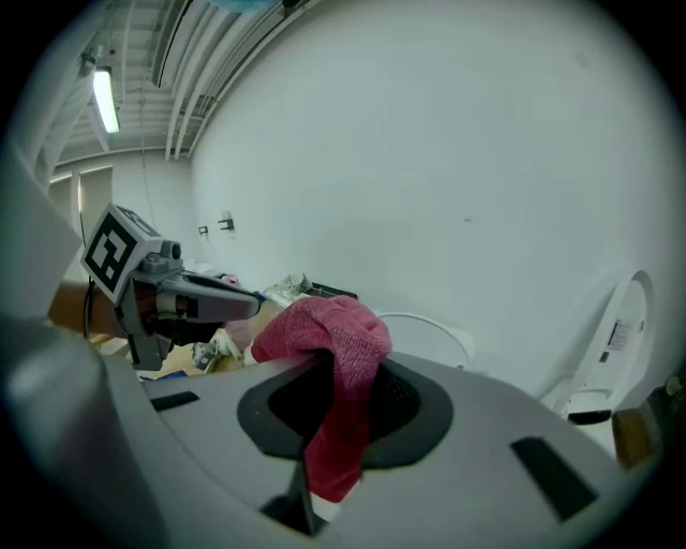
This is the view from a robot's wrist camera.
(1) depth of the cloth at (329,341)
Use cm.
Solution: about 9.3 centimeters
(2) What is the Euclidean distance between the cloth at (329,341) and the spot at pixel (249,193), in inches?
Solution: about 53.7 inches
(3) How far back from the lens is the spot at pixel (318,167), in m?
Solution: about 0.682 meters
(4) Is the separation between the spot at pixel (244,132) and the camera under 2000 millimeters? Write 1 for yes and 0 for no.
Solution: 1
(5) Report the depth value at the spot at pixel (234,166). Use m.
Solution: about 1.118 meters
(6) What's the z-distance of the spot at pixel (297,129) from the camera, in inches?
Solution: about 26.9 inches
